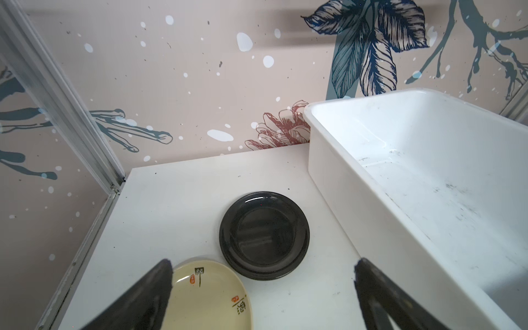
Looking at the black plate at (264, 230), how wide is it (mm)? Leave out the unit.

147

